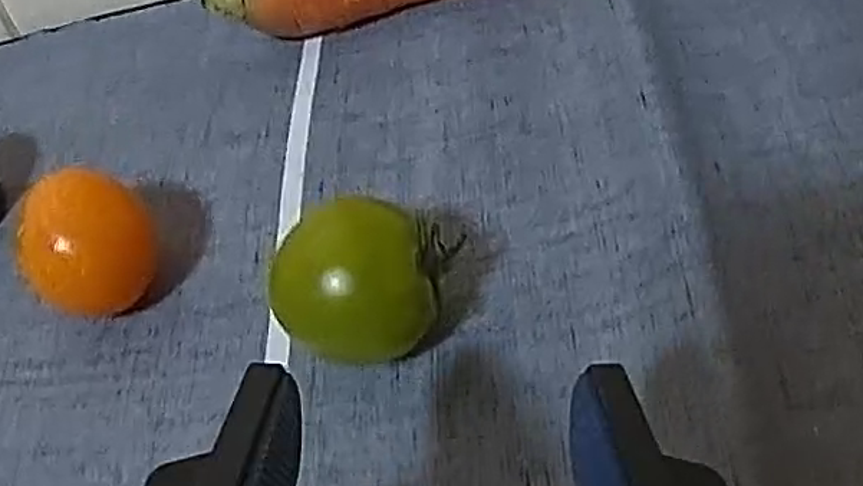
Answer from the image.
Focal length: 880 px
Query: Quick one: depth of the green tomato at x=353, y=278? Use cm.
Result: 16.0
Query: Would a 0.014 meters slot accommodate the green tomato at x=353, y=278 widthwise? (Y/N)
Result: N.
